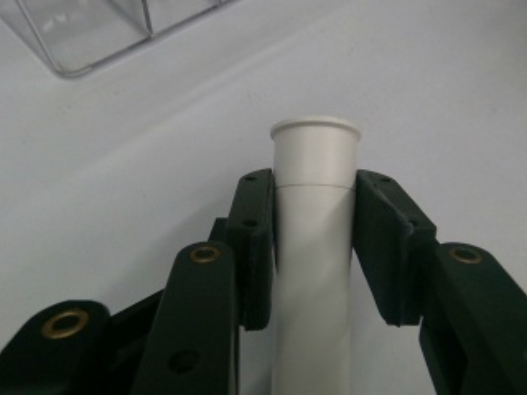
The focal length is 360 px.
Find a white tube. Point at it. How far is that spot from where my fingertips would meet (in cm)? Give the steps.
Where the fingertips would meet: pixel (320, 221), depth: about 11.4 cm
White tube: pixel (317, 214), depth: about 9.3 cm
Ahead = object depth - fingertip depth = 9.3 - 11.4 = -2.1 cm
Right of the fingertips: about -0.3 cm
Down from the fingertips: about -0.3 cm
Distance = sqrt(ahead^2 + right^2 + down^2) = sqrt((-2.1)^2 + (-0.3)^2 + (-0.3)^2) = 2.1 cm
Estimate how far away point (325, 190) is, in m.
0.095
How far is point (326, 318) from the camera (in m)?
0.086
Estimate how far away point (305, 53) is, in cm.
17.9
